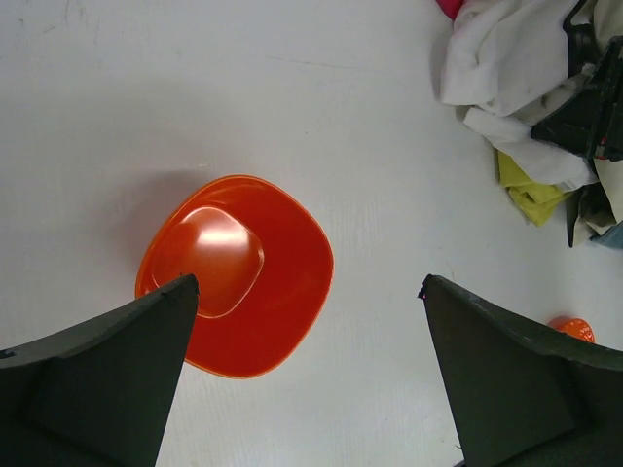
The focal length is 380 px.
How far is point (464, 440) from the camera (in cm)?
11.0
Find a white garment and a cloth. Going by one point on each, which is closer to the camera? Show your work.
White garment: at (507, 58), depth: about 38.6 cm
Cloth: at (537, 199), depth: about 45.2 cm
Comparison: 38.6 < 45.2
Answer: white garment
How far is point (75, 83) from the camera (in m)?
0.230
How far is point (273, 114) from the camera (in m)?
0.299
